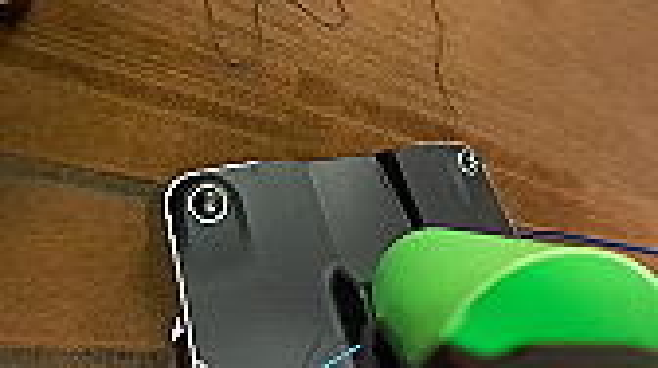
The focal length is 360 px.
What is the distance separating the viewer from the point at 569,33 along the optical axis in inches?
72.58

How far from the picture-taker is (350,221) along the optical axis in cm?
59.5

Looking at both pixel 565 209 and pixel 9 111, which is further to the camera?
pixel 565 209

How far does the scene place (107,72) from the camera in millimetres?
764

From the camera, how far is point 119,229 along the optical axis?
2.251 feet

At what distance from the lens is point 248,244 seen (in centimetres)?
49.2

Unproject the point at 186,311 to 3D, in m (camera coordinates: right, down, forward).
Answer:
(-0.172, 0.154, 0.427)

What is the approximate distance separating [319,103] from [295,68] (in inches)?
4.65

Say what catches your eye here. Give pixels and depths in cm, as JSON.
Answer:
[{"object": "brown wood-look floor", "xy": [295, 88], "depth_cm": 97.0}]

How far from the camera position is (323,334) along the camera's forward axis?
0.484 meters

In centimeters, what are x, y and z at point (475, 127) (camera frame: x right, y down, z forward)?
(52.8, -20.4, 127.5)

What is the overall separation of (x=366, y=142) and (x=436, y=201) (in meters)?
0.397

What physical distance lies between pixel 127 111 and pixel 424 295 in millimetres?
786

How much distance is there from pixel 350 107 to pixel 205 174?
0.623 metres

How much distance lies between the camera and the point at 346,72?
3.516ft

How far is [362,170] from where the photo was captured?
2.169 feet

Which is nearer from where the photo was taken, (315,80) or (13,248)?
(13,248)

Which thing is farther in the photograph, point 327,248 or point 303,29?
point 303,29
